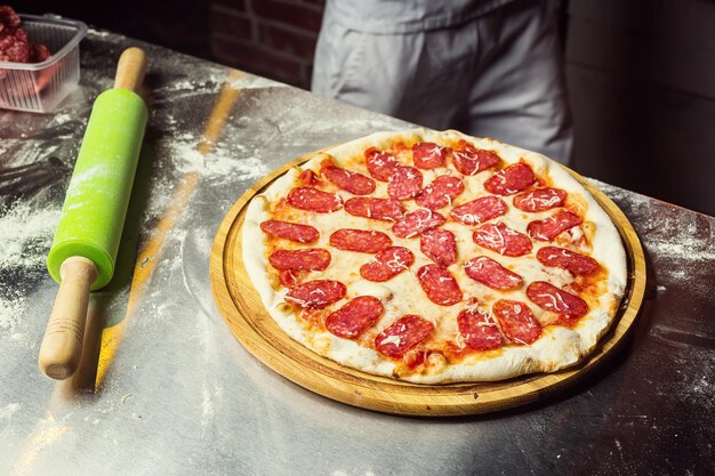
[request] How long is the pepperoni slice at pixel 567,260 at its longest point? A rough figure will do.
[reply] About 5 centimetres, I think.
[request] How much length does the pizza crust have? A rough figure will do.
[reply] Estimated 30 centimetres.
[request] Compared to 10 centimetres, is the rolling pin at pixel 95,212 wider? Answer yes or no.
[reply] No
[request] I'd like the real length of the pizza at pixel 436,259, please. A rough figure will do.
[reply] I'd guess 32 centimetres.
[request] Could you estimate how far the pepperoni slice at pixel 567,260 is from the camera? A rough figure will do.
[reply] Approximately 101 centimetres.
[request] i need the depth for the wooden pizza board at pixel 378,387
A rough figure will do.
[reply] The depth is 91 centimetres.
